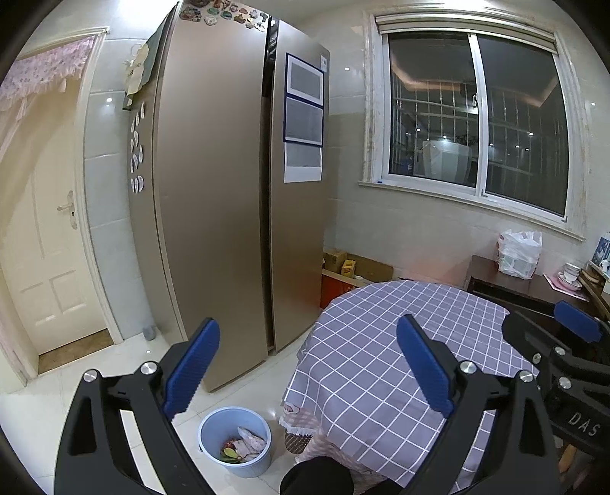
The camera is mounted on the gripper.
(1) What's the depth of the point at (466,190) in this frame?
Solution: 118.7 centimeters
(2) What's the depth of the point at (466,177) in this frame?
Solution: 119.4 centimeters
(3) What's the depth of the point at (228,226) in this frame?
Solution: 84.1 centimeters
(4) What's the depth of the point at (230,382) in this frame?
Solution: 104.1 centimeters
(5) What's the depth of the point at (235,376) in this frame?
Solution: 105.2 centimeters
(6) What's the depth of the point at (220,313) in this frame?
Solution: 90.5 centimeters
